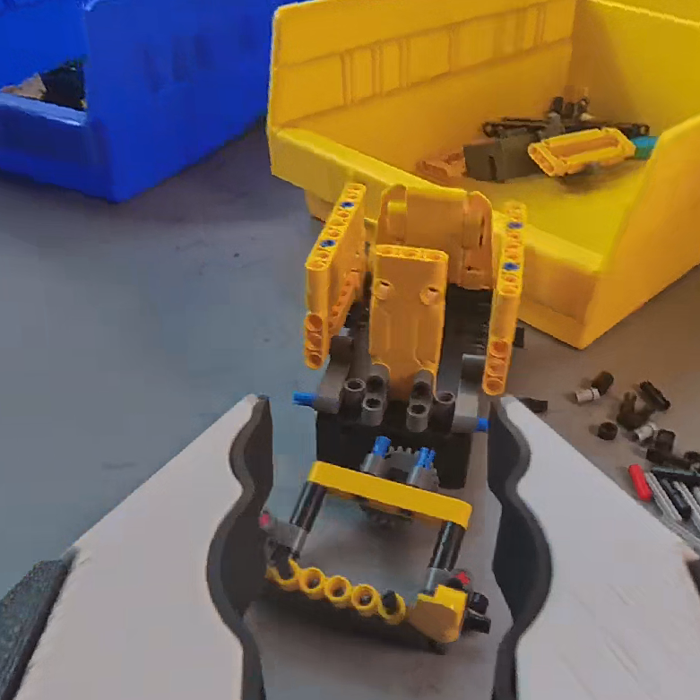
Prompt: Give me the range from the camera to the surface at 234,411. Report lengths in inches.
Response: 5.0

Prompt: Under 6 inches from the camera, the surface at 259,332?
Response: No

Prompt: Which of these is closer to the viewer: the surface at 542,293 or the surface at 588,476?
Response: surface at 588,476

Prompt: How far off is the surface at 86,329 from whoever took this picture? Report lengths in inches.
Response: 13.5

Prompt: How far is the surface at 249,54 from where the picture was taken? Report lengths in inches.
Response: 20.4

Prompt: quick q: the surface at 492,244 under 6 inches from the cam?
Response: No

